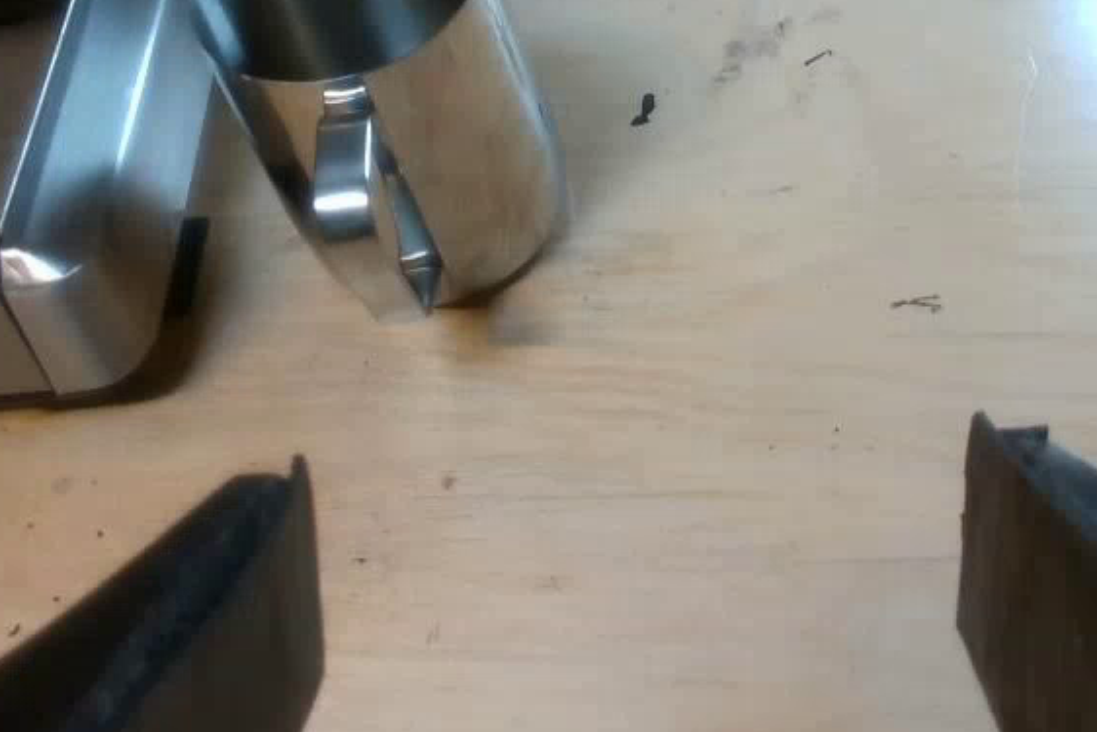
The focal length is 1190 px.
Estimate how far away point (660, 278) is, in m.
0.329
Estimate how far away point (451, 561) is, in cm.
29.1
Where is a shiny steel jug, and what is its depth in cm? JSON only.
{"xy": [356, 36], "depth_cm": 31.6}
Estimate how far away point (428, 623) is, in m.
0.283
